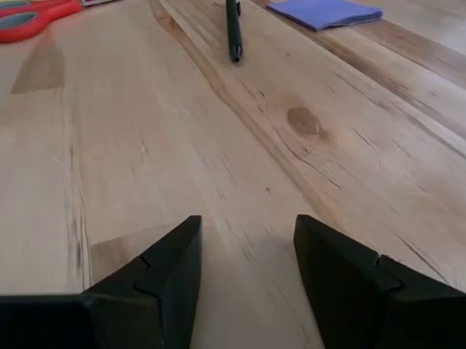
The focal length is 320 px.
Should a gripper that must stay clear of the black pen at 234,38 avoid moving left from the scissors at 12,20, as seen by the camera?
no
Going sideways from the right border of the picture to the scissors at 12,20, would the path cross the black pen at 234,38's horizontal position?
yes
